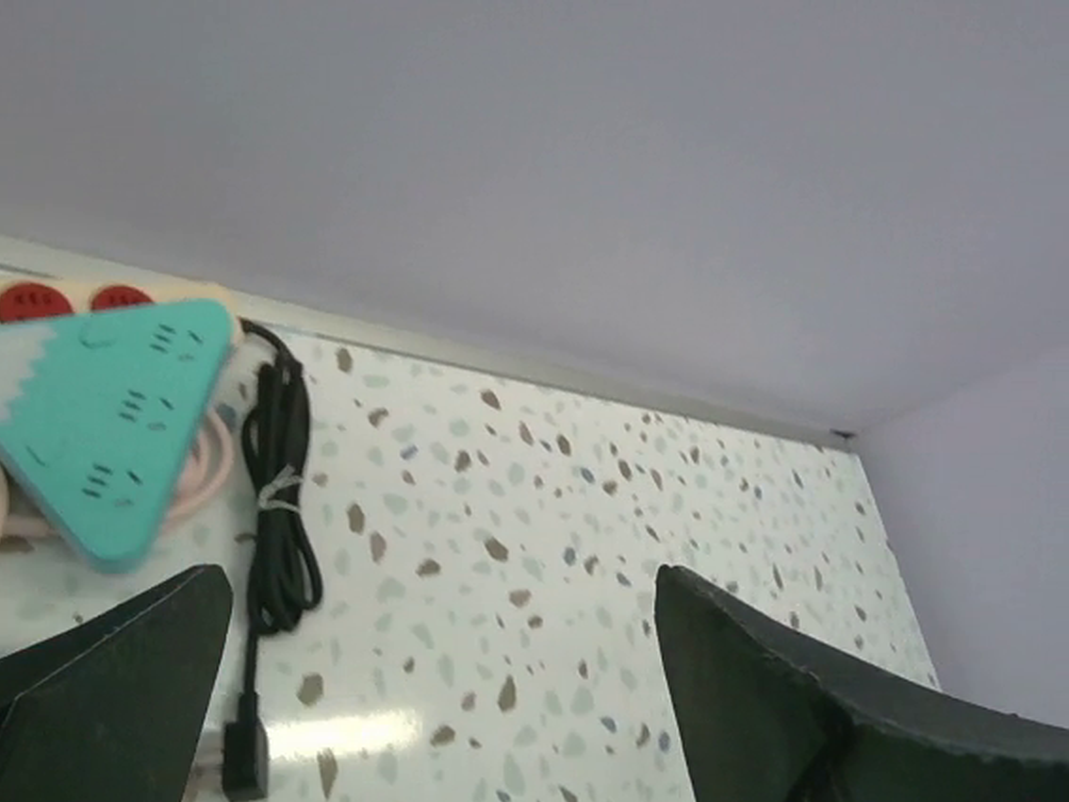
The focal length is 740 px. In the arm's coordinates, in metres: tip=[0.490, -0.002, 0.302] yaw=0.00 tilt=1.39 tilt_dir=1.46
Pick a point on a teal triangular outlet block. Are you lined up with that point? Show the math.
Teal triangular outlet block: at (87, 404)
Spot straight below the gripper: (143, 749)
Gap right in the picture: about -0.068 m
Gap up in the picture: about 0.139 m
Picture right, in the arm's axes = (cos(yaw), sin(yaw)) = (cos(0.00), sin(0.00)) = (1.000, 0.000)
Picture up, in the arm's axes = (-sin(yaw), cos(yaw)) = (0.000, 1.000)
Move = gap right * picture right + gap up * picture up = -0.068 * (1.000, 0.000) + 0.139 * (0.000, 1.000) = (-0.068, 0.139) m
Goal = tip + move = (0.490, -0.002) + (-0.068, 0.139) = (0.422, 0.137) m
Distance to move = sqrt((-0.068)^2 + 0.139^2) = 0.155 m
Lined up (within 0.02 m)? 0.155 >= 0.02, so no
